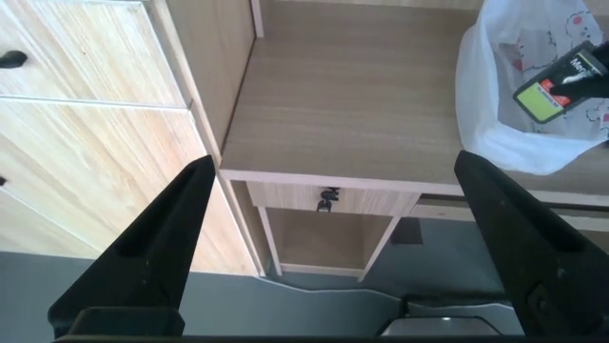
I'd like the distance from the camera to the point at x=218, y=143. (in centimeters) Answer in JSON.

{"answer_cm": 45.5}

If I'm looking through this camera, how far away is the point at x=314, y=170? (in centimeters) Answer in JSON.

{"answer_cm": 45.2}

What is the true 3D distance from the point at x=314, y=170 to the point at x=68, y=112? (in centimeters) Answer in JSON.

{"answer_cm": 31.9}

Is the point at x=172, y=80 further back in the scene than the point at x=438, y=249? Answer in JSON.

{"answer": false}

